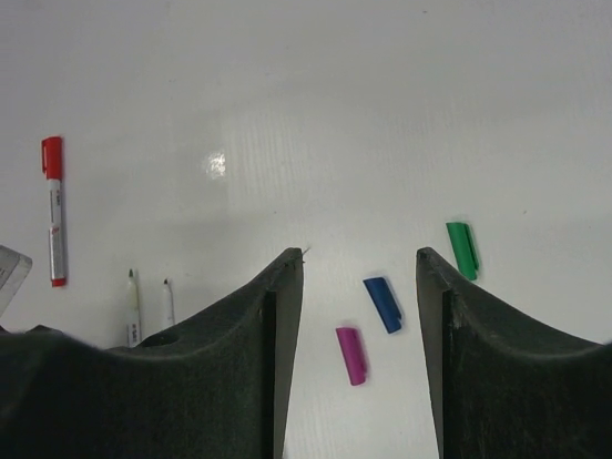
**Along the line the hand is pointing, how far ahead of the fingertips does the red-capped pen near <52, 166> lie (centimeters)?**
20.6 cm.

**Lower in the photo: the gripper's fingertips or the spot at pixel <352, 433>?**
The spot at pixel <352, 433>.

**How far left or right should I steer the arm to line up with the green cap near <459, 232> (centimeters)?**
Right: 6.7 cm.

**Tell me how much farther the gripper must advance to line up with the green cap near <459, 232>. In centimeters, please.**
9.3 cm.

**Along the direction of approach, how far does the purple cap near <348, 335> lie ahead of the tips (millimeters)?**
46 mm.

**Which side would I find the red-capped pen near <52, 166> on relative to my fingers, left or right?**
Left.

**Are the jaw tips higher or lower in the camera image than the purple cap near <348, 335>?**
Higher.

